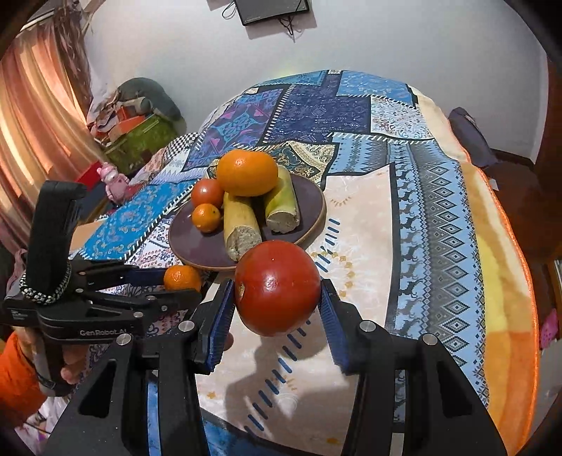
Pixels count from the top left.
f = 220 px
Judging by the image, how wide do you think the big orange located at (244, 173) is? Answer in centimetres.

4.7 cm

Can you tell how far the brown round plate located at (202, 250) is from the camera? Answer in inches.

9.0 in

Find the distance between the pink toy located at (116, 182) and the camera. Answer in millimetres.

814 mm

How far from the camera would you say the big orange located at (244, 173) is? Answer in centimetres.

20.8 cm

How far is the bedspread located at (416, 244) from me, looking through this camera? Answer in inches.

6.2 in

